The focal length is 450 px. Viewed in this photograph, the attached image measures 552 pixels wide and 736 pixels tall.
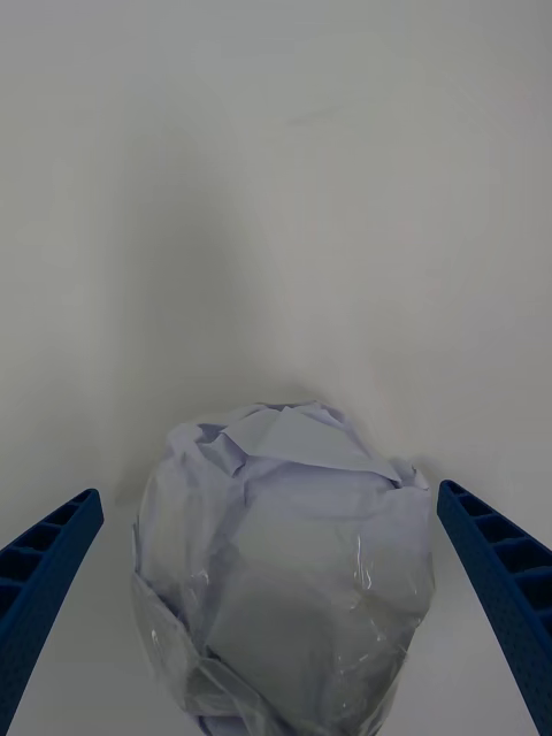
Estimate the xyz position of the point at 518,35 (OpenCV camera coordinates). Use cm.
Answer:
(9.5, -13.1, 17.5)

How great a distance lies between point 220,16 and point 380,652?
0.210m

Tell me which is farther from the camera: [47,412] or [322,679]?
[47,412]

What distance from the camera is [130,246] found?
0.495 ft

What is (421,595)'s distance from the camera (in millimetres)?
93

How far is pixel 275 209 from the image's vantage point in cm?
15.6

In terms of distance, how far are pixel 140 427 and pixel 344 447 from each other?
0.219 ft

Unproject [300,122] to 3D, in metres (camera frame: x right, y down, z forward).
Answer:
(0.010, -0.090, 0.163)

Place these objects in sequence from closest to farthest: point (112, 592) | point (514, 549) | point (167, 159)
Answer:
1. point (514, 549)
2. point (112, 592)
3. point (167, 159)

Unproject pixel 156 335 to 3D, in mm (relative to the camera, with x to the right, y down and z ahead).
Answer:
(-38, -11, 145)

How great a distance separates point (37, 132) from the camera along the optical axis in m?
0.157

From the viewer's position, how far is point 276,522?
9.1 cm

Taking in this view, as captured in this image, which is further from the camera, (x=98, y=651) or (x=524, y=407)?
(x=524, y=407)

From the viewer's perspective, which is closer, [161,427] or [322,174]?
[161,427]

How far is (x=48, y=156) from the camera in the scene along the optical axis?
15.6 cm

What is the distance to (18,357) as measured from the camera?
0.463ft

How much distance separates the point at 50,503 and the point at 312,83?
0.558 ft

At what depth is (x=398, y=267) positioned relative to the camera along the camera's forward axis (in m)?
0.154

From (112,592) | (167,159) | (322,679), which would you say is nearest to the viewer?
(322,679)

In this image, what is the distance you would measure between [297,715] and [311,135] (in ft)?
0.555

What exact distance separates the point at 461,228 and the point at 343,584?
127 millimetres

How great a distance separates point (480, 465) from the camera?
0.142 metres

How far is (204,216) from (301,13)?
9.3 cm
